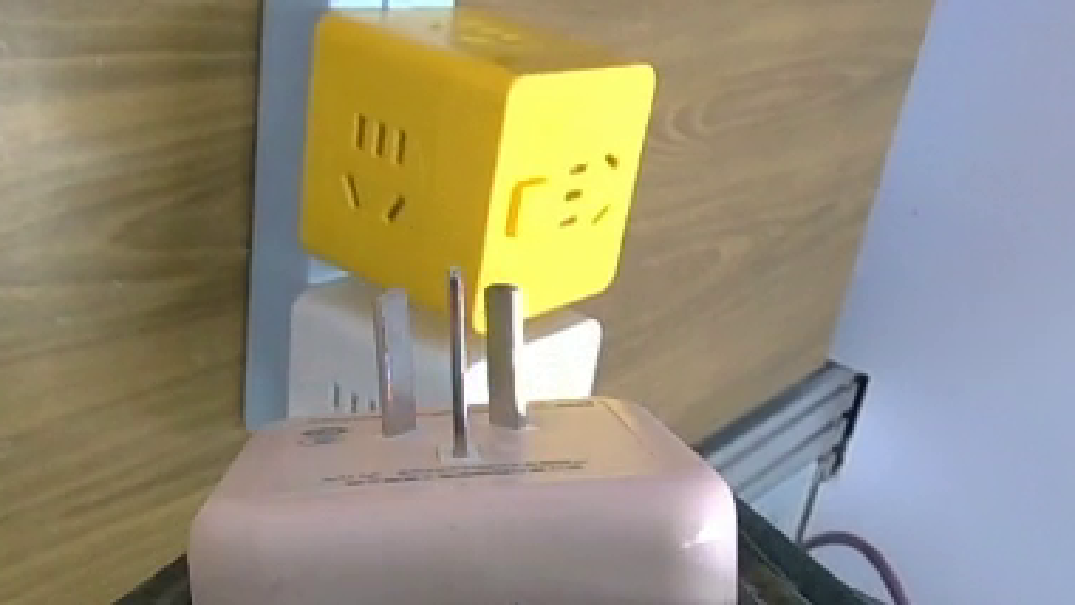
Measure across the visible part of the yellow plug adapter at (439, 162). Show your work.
Physical size ≈ 8.0 cm
Opposite edges: (308, 133), (629, 205)
Apparent size = √((629 - 308)² + (205 - 133)²) = 329 px
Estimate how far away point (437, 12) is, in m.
0.273
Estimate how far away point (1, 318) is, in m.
0.252
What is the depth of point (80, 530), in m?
0.297
